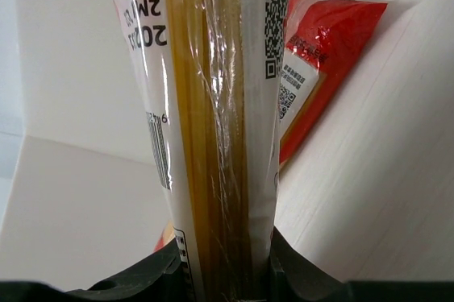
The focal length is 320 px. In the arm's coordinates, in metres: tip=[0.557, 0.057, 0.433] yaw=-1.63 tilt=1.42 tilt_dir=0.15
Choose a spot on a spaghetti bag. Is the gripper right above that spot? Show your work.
Spaghetti bag: pixel (334, 28)
Where the gripper would land: (317, 244)
Offset right in the image: about 0.051 m
Offset up in the image: about 0.105 m
Image right, in the arm's axes = (cos(yaw), sin(yaw)) = (cos(-1.63), sin(-1.63)) = (-0.059, -0.998)
Image up, in the arm's axes = (-sin(yaw), cos(yaw)) = (0.998, -0.059)
Move = offset right * image right + offset up * image up = 0.051 * (-0.059, -0.998) + 0.105 * (0.998, -0.059) = (0.102, -0.057) m
New position = tip + move = (0.557, 0.057) + (0.102, -0.057) = (0.659, 0.000) m
Length of the move = sqrt(0.102^2 + (-0.057)^2) = 0.117 m
Lined up (within 0.02 m)? 0.117 >= 0.02, so no
